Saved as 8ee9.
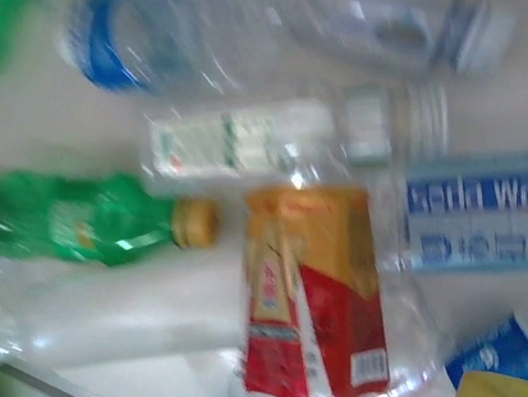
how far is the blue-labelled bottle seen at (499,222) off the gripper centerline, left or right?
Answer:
Right by 0.126 m.
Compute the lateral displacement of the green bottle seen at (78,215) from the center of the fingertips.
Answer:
Left by 0.085 m.
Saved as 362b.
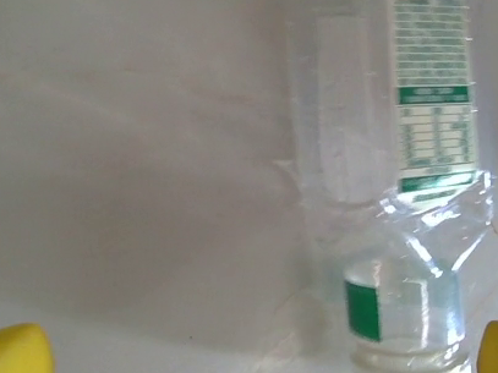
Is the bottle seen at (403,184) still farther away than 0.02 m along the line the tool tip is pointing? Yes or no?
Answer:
Yes.
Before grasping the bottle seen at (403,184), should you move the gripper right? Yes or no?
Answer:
Yes.
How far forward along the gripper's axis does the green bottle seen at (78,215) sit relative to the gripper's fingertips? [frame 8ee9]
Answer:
Approx. 0.196 m.
